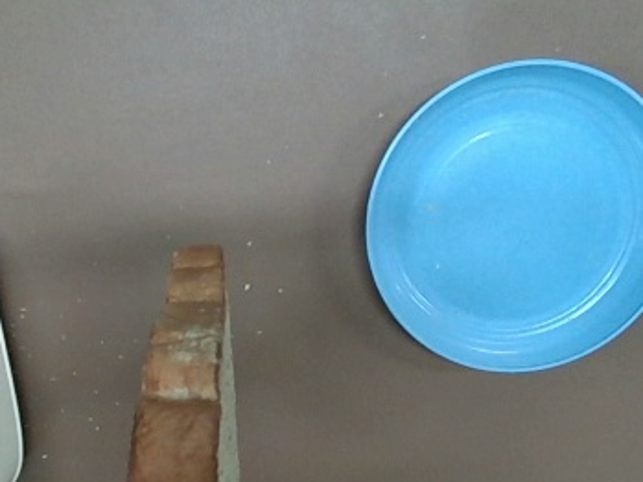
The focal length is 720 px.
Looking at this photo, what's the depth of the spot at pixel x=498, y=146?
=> approximately 47.8 cm
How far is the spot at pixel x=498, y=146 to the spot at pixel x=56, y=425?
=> approximately 36.2 cm
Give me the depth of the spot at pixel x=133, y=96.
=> approximately 45.9 cm
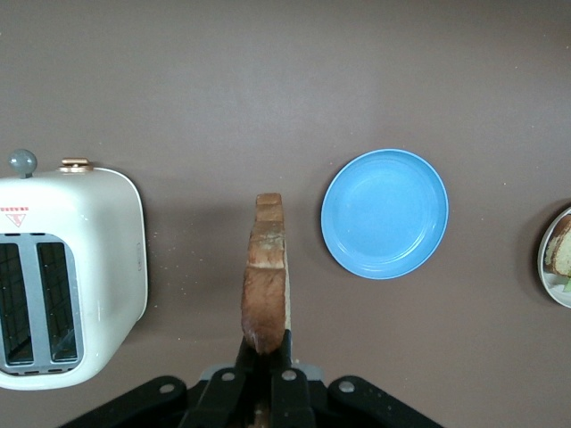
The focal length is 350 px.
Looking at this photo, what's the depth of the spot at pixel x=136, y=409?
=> approximately 9.8 cm
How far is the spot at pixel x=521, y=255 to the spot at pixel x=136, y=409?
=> approximately 65.7 cm
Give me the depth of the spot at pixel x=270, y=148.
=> approximately 50.0 cm
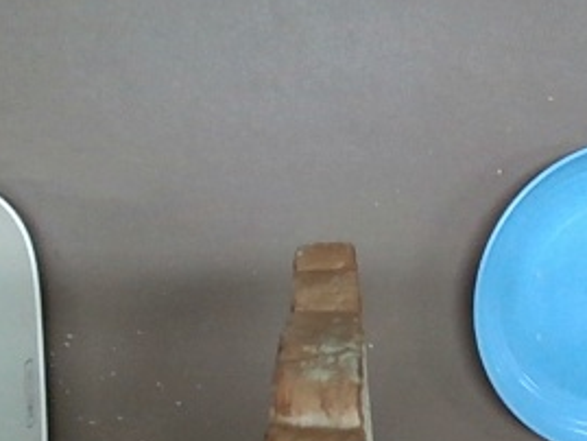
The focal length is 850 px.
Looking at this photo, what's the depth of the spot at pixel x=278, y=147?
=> approximately 50.7 cm
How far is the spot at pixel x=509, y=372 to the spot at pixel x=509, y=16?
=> approximately 21.5 cm
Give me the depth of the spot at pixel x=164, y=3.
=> approximately 49.8 cm
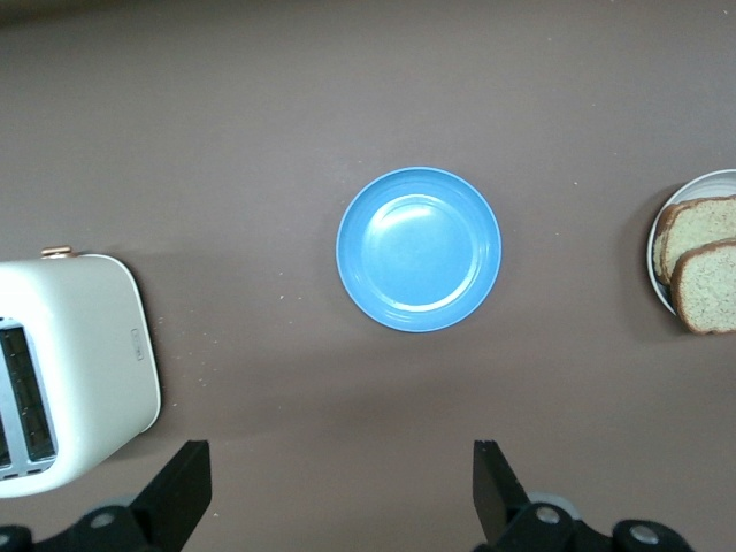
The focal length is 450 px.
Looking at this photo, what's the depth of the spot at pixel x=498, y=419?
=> approximately 57.7 cm
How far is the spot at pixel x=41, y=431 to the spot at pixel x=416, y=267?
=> approximately 43.1 cm
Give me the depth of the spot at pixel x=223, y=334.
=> approximately 56.9 cm
